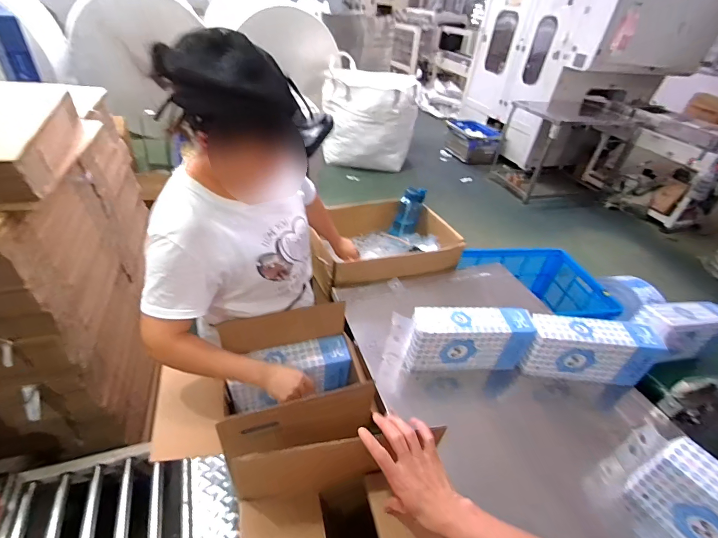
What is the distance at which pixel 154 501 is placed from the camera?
1.029 metres

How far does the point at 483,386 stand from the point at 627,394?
443 millimetres

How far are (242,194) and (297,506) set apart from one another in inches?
25.78

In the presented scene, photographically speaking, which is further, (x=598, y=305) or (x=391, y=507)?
(x=598, y=305)

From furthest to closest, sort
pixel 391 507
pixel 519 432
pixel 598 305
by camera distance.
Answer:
pixel 598 305 > pixel 519 432 > pixel 391 507

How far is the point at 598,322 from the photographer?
3.511ft

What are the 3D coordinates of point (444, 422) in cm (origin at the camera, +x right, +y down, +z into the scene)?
(26.5, 47.6, 110.5)

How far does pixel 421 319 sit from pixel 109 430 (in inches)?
43.61

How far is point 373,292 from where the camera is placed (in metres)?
1.309

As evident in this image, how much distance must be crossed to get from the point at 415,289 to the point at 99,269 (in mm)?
1148

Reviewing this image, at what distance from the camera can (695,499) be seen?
71.4 cm

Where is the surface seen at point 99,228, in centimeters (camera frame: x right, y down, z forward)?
(-97.3, -15.3, 134.6)

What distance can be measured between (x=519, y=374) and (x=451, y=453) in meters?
0.319

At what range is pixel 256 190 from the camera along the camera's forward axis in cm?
86.3

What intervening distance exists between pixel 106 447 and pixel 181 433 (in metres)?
0.645

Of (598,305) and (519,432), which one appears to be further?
(598,305)

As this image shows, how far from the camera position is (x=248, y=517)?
0.570 meters

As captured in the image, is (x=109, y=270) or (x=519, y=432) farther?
(x=109, y=270)

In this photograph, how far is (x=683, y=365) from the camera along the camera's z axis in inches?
44.21

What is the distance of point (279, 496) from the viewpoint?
0.599 m

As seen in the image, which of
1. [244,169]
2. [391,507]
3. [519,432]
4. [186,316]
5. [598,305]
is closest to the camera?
[391,507]

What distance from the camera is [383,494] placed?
58.7 centimetres

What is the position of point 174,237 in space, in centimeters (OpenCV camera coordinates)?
(-35.1, -6.0, 68.0)
